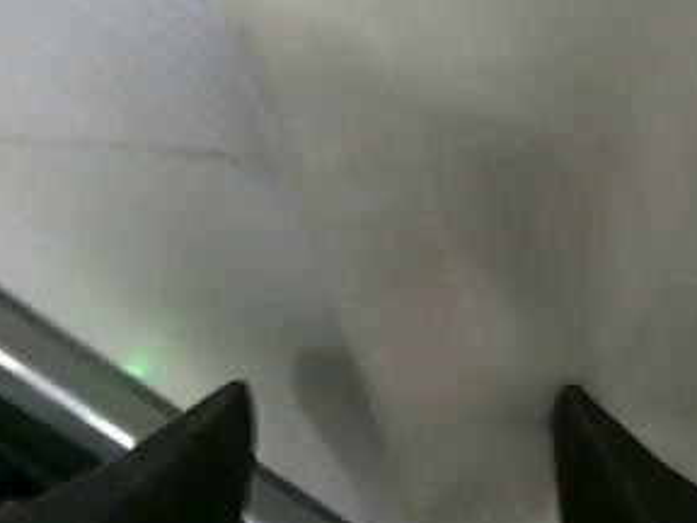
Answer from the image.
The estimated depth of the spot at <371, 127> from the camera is 0.129 meters.
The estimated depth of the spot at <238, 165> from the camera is 0.140 meters.
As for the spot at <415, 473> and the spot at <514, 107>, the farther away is the spot at <415, 473>.
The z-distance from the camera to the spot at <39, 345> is 0.172 meters.
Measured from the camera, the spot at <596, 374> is 0.139 meters away.
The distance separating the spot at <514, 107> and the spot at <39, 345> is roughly 0.097 meters.
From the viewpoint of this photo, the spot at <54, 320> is 0.170 meters away.
